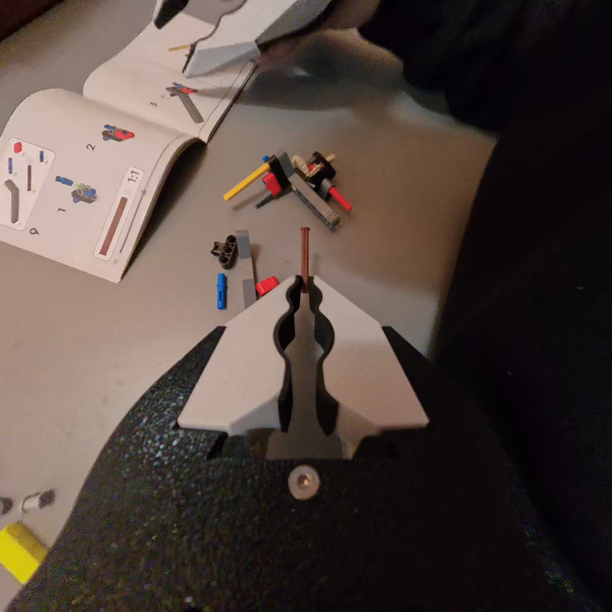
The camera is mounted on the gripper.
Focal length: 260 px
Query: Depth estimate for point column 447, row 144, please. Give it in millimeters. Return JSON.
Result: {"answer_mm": 239}
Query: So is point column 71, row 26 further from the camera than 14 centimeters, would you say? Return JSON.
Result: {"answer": true}
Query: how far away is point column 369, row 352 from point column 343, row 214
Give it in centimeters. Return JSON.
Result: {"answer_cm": 14.6}
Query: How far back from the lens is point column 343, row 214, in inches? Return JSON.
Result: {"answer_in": 7.9}
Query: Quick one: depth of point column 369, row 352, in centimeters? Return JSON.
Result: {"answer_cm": 8.6}
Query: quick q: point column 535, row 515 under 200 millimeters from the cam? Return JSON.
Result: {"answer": true}
